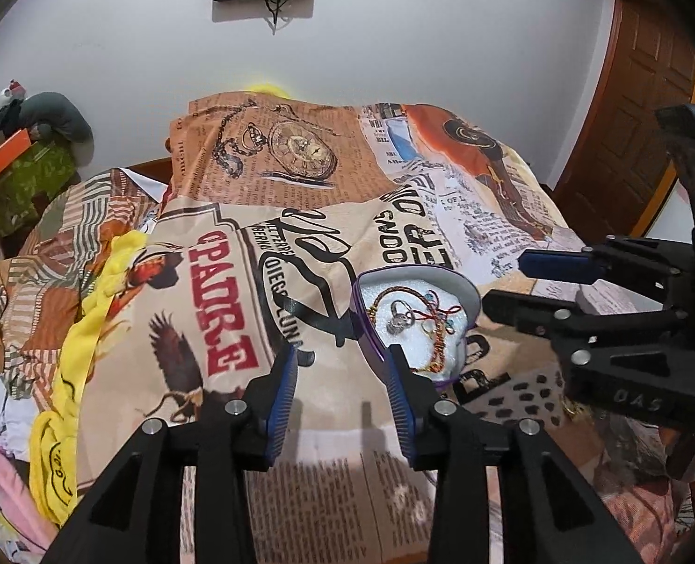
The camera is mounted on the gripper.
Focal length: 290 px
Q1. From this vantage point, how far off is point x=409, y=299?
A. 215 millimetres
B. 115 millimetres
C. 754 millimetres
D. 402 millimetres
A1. A

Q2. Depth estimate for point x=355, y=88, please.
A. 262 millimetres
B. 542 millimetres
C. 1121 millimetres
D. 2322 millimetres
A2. C

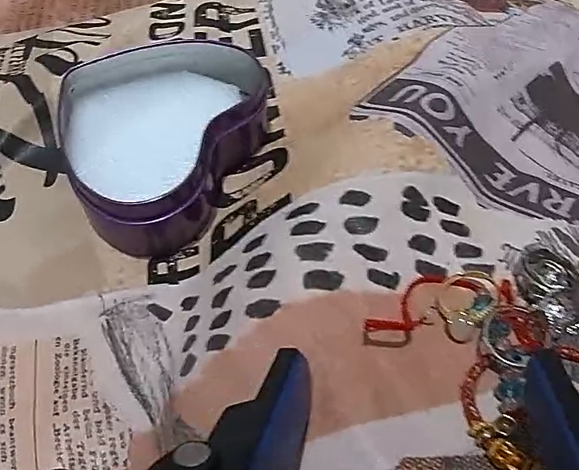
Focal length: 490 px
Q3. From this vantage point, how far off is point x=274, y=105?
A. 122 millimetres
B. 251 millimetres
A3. B

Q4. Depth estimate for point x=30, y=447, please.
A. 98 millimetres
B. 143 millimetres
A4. B

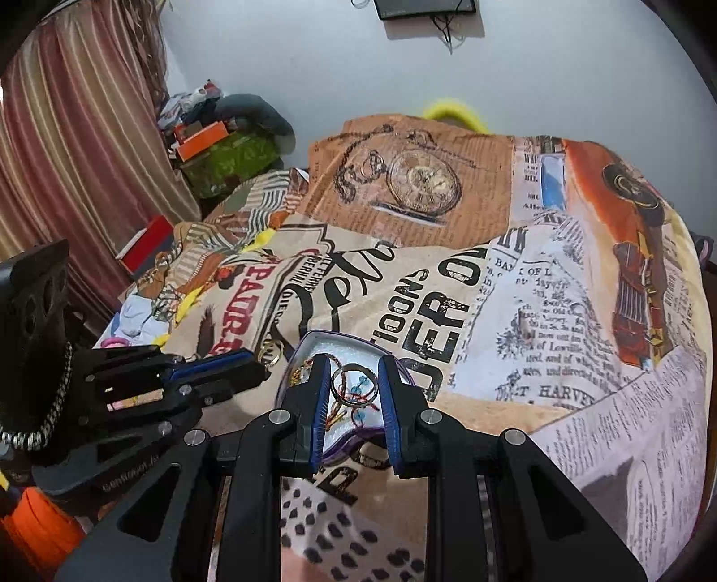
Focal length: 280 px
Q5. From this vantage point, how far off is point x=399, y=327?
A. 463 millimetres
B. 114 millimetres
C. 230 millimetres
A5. C

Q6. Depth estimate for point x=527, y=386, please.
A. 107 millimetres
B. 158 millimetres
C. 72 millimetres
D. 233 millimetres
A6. B

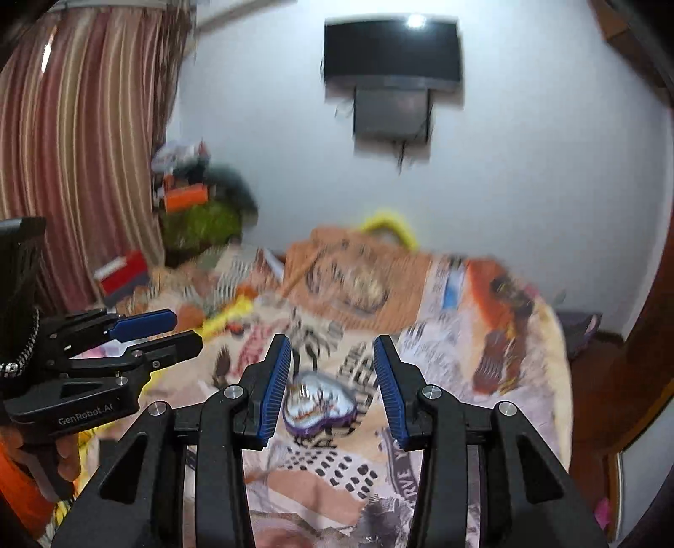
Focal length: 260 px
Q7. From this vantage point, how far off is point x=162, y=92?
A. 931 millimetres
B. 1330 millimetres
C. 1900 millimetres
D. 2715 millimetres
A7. B

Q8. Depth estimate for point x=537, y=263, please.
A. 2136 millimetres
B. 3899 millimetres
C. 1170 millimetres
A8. C

